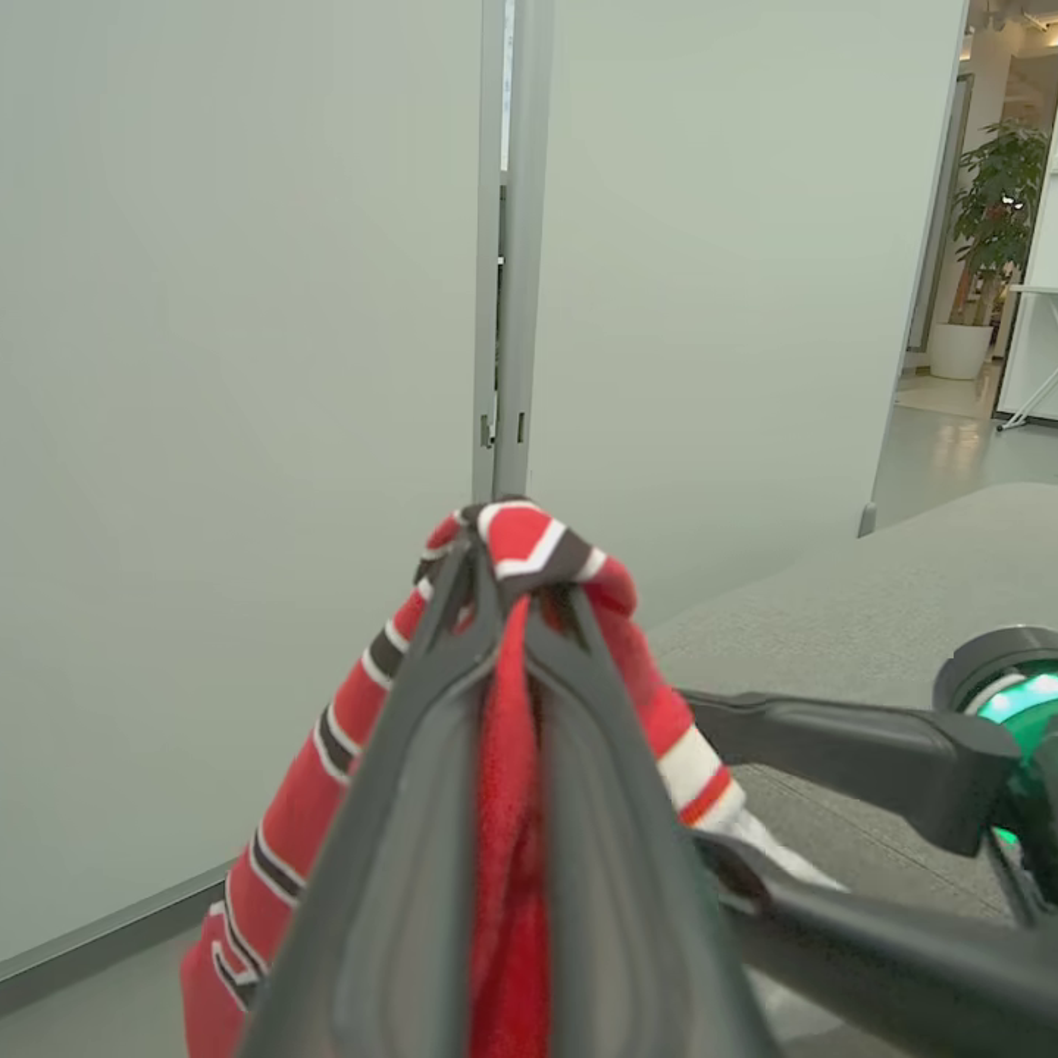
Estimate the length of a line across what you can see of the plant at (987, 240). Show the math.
Real span ~ 108.6 cm
Endpoints: (973, 324), (1009, 120)
Span in pixels = sqrt((1009 - 973)**2 + (324 - 120)**2) = 207 px
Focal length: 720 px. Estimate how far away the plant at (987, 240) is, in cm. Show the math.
Distance from the camera = focal length * real span / span in pixels = 720 * 108.6 / 207 = 377.7 cm
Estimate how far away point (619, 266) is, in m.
0.852
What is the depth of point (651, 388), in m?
0.945
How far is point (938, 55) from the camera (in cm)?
120.6
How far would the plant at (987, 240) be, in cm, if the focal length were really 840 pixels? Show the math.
Distance from the camera = focal length * real span / span in pixels = 840 * 108.6 / 207 = 440.7 cm
